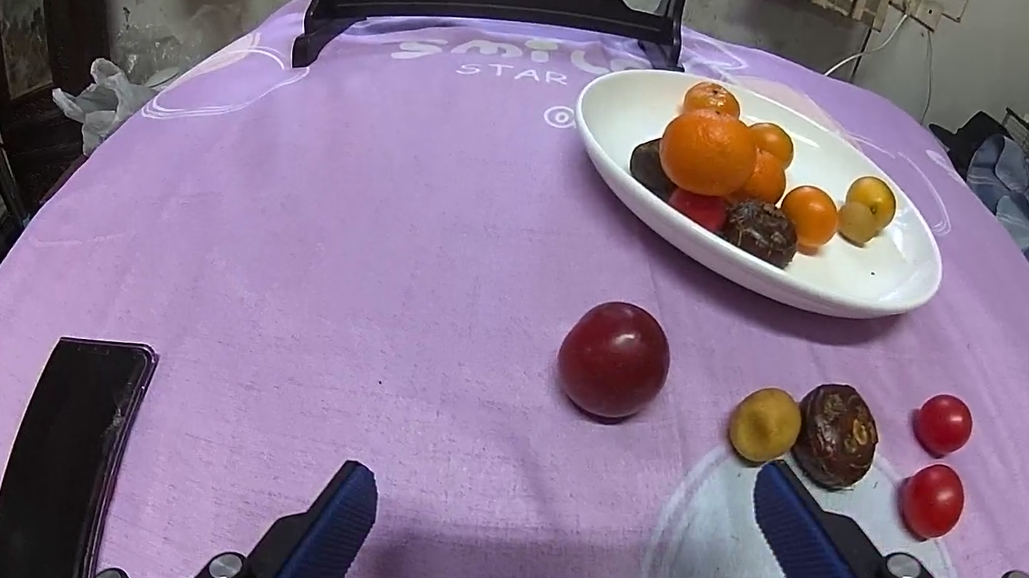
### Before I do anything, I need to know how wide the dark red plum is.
~3.6cm

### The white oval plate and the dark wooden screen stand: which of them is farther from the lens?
the dark wooden screen stand

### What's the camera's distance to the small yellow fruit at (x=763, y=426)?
~15.6cm

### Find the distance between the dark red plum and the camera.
~15.1cm

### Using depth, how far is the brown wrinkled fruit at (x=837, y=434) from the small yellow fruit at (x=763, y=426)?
~3.3cm

